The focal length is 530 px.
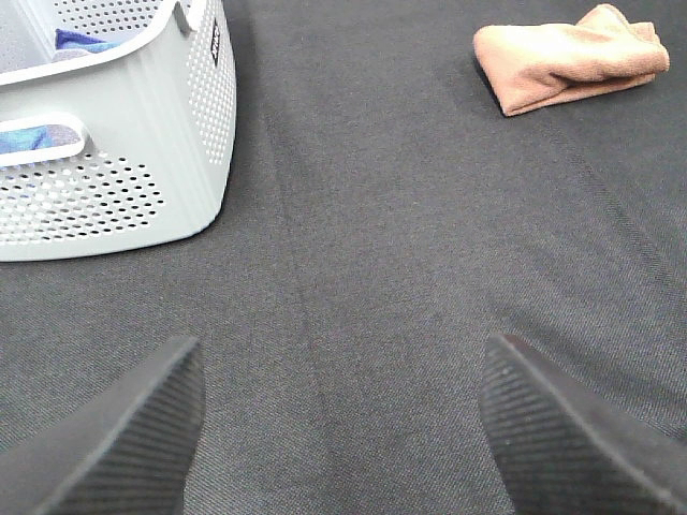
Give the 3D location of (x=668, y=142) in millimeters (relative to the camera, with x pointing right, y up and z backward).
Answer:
(306, 86, -501)

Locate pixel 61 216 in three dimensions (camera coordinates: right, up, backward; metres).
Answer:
(-0.215, 0.014, -0.410)

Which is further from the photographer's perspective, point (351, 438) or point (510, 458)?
point (351, 438)

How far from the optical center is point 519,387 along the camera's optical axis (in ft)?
0.33

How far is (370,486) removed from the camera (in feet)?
1.07

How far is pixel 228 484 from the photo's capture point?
334 mm

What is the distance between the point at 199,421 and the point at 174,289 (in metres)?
0.34

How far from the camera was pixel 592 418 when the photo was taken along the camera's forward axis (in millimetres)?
83

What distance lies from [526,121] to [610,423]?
1.627 feet

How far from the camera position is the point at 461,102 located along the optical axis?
562mm

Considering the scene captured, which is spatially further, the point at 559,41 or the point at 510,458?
the point at 559,41

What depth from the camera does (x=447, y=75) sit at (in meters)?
0.59

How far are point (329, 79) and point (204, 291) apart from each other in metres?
0.30

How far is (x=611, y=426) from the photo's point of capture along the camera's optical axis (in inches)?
3.17

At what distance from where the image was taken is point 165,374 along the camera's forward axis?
0.316 feet

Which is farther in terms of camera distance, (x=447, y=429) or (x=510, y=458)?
(x=447, y=429)

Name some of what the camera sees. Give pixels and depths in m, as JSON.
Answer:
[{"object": "towel", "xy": [569, 56], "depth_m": 0.526}, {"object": "basket", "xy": [119, 161], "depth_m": 0.378}]

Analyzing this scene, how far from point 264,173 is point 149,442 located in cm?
43.3
